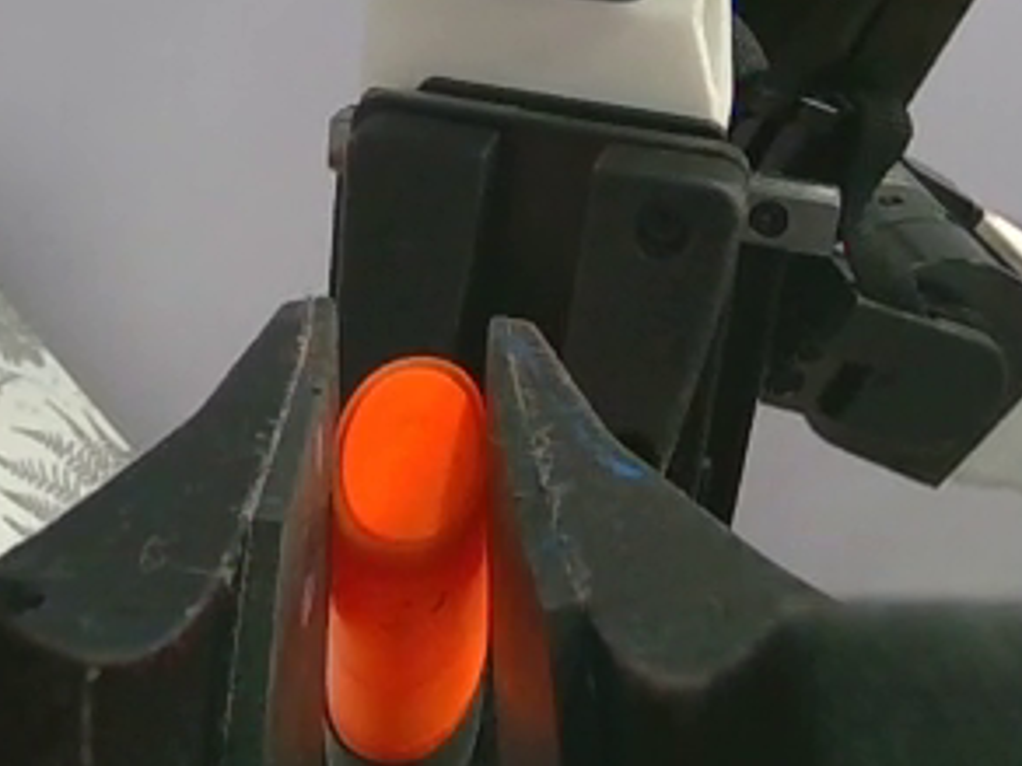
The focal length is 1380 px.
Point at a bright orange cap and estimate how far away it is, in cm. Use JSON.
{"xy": [407, 557], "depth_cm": 12.1}
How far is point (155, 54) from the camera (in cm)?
78.3
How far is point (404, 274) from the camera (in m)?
0.203
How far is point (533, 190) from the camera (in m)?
0.205
